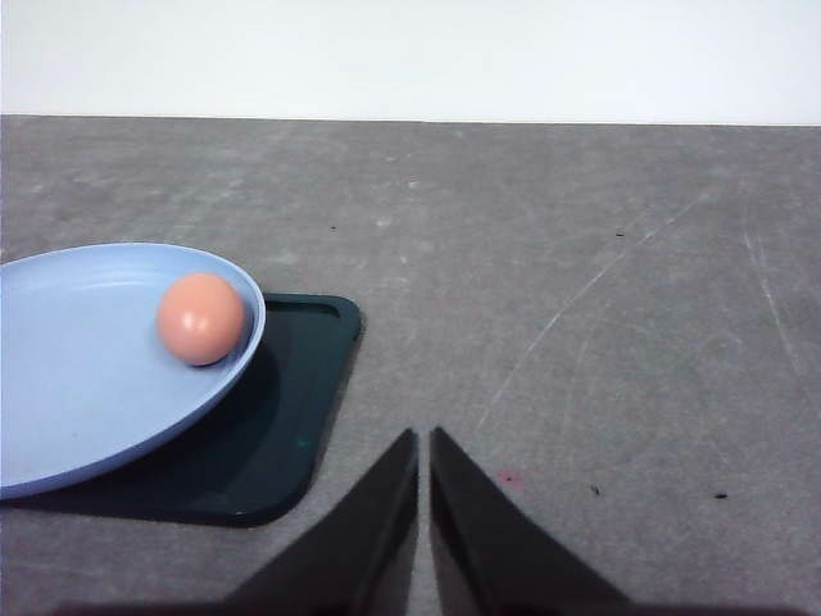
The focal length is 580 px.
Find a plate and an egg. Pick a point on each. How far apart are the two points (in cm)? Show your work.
Plate: pixel (95, 392), depth ~ 29.6 cm
Egg: pixel (200, 315), depth ~ 29.3 cm
Offset in the image plane ~ 6.6 cm
Depth offset = 29.6 - 29.3 = 0.3 cm
Total distance = sqrt(offset in the image plane**2 + depth offset**2) = sqrt(6.6**2 + 0.3**2) = 6.6 cm
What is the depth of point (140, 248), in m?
0.37
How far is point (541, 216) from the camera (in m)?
0.48
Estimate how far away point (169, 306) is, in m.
0.30
